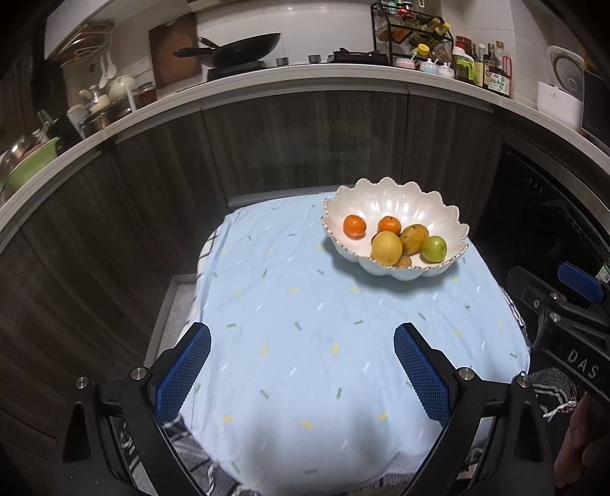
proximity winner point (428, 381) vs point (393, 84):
point (428, 381)
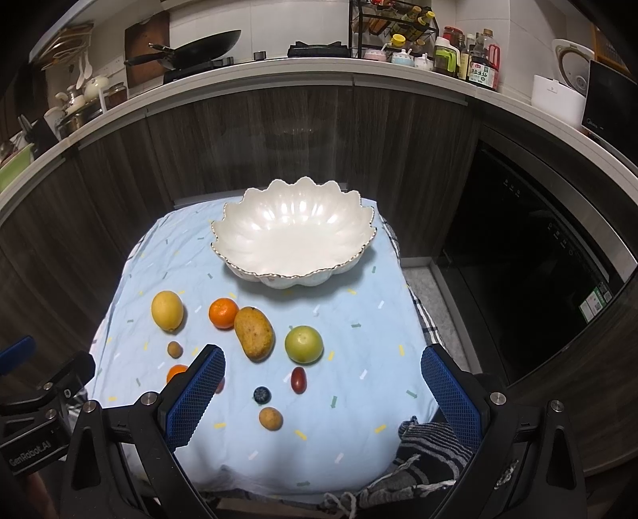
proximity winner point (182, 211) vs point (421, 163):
point (182, 211)
